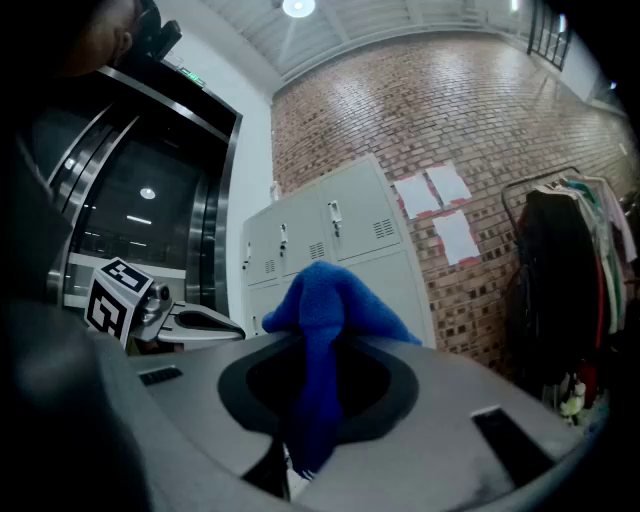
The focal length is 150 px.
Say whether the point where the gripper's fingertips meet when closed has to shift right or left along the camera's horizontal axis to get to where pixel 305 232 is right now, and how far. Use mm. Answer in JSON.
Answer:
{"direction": "left", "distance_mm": 68}

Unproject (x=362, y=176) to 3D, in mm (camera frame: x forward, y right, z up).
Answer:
(624, 185, 342)

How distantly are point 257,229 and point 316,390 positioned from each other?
3.057ft

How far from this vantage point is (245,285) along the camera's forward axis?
86.5 cm

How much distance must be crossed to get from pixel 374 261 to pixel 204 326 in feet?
1.73

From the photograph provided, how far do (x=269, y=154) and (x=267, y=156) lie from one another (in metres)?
0.08

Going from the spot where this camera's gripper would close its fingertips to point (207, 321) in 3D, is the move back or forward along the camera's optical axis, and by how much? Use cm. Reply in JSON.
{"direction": "forward", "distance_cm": 6.9}

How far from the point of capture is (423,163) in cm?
87.2

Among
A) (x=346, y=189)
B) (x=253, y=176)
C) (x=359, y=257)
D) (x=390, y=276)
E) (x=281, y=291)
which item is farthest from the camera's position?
(x=253, y=176)

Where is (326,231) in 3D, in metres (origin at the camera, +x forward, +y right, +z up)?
(0.663, 0.023, 0.094)

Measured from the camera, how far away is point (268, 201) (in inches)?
55.16

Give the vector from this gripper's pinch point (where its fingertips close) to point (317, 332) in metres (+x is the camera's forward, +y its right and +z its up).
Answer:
(-0.020, 0.005, 0.004)

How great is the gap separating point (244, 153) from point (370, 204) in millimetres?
1392

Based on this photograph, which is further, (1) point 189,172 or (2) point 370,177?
(1) point 189,172

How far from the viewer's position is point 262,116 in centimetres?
176.8

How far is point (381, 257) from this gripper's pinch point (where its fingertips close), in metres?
0.49

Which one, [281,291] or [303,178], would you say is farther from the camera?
[303,178]

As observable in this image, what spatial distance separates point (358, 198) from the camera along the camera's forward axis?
617 mm

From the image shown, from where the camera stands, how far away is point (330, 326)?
3.39 inches

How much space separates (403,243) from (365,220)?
0.568ft

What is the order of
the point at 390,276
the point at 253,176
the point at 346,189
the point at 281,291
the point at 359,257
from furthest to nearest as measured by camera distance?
the point at 253,176, the point at 281,291, the point at 346,189, the point at 359,257, the point at 390,276

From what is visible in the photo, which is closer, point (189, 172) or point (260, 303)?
point (260, 303)

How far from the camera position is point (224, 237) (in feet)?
2.78

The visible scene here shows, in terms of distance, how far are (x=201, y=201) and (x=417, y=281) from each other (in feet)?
4.69

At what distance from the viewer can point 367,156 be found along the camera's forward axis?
626 millimetres

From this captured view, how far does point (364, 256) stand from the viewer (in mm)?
567

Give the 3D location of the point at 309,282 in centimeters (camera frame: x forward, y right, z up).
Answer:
(9.3, -0.7, -1.9)
